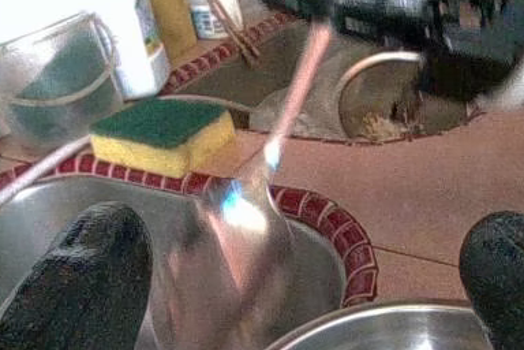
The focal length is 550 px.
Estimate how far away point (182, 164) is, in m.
0.396
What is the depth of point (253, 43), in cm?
69.1
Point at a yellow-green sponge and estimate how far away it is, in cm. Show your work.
Position in the image: (163, 136)
Edge pixels: (95, 126), (226, 145)
Size in the image = √((226 − 95)² + (145 − 126)²) = 132 px
True size ≈ 10.5 cm
Distance = focal length × true size / size in the image = 550 × 10.5 / 132 = 43.8 cm
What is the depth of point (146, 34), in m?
0.530
